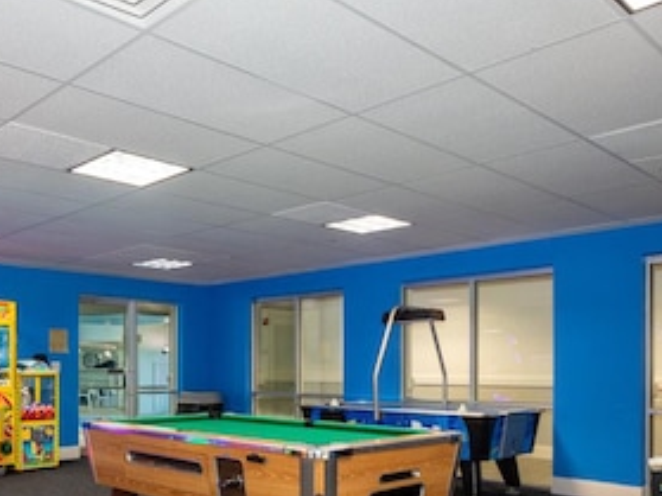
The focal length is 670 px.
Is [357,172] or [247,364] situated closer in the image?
[357,172]

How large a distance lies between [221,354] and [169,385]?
0.94 m

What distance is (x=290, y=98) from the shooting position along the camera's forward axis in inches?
131

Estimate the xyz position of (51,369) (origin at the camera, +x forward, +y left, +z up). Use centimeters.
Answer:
(744, 331, -142)

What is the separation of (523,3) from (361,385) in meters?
6.34

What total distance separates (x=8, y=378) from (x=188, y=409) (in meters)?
3.05

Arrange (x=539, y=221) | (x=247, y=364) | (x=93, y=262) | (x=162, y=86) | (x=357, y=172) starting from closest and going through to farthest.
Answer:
(x=162, y=86) → (x=357, y=172) → (x=539, y=221) → (x=93, y=262) → (x=247, y=364)

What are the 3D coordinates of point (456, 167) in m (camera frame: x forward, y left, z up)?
(4.62, -0.77, 0.49)

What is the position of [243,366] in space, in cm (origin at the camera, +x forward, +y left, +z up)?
(982, 133, -179)

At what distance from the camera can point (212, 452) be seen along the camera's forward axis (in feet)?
12.4

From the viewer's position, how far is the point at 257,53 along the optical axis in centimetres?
285

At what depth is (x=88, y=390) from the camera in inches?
360

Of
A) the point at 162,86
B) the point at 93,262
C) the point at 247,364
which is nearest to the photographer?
the point at 162,86

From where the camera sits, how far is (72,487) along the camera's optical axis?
6.28 meters

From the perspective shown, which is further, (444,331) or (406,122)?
(444,331)

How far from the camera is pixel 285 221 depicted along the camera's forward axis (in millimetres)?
6110

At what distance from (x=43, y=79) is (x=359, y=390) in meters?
6.21

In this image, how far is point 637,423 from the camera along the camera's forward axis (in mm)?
6478

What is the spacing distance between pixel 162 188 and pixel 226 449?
2.05 meters

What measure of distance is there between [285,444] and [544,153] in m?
2.36

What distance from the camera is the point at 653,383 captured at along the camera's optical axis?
21.5 ft

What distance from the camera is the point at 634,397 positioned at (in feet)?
21.4
